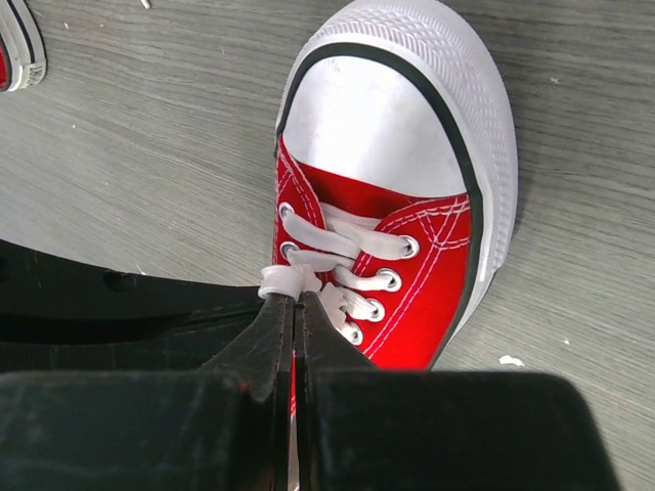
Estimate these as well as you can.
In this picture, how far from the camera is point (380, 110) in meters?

0.13 meters

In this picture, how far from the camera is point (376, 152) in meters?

0.14 meters

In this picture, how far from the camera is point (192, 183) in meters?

0.27 meters

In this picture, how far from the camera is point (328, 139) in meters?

0.14 meters

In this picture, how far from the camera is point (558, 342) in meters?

0.19 meters

